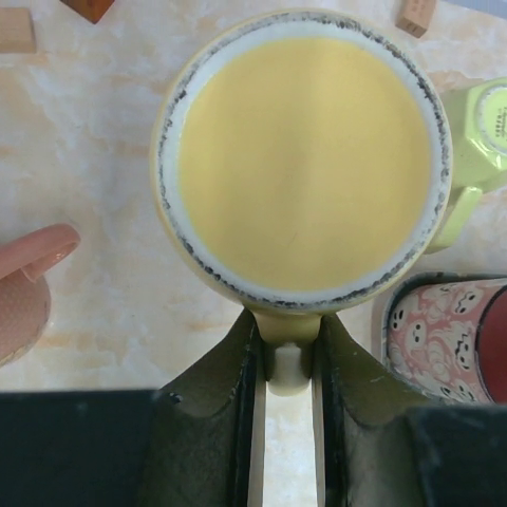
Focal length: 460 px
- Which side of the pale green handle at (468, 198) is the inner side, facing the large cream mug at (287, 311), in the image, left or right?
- Left.
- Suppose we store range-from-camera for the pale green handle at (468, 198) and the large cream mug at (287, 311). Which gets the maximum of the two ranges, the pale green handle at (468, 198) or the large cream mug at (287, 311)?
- The pale green handle.
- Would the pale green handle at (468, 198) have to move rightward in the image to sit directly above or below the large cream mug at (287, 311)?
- No.
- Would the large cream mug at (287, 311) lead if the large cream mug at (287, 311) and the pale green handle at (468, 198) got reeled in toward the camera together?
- Yes.
